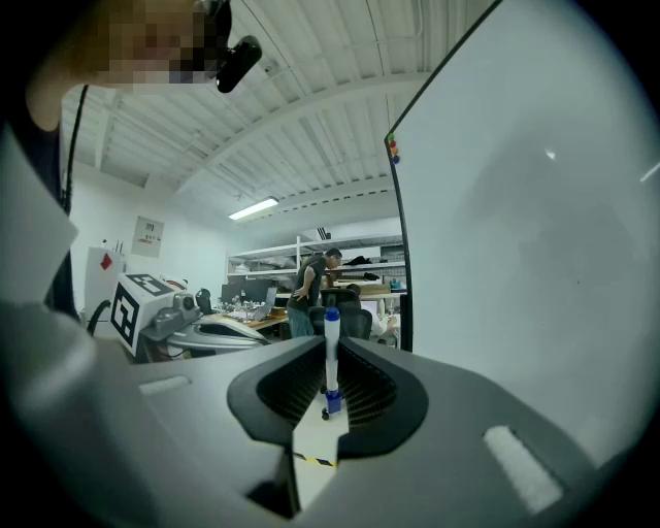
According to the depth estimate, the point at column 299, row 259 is 2.49 m from the camera.
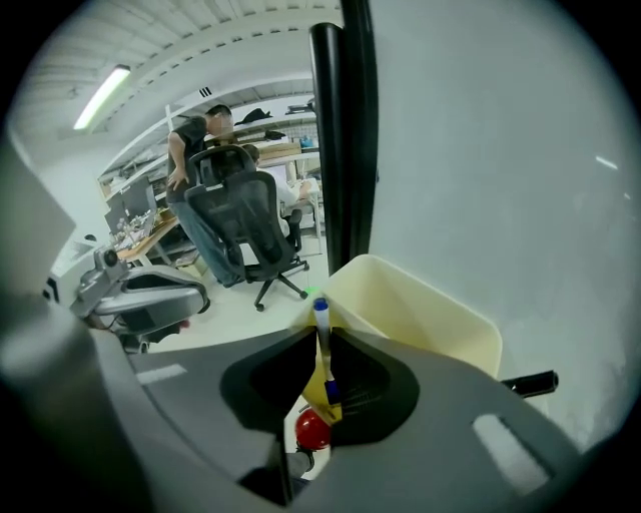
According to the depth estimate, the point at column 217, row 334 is 1.05 m from the camera.
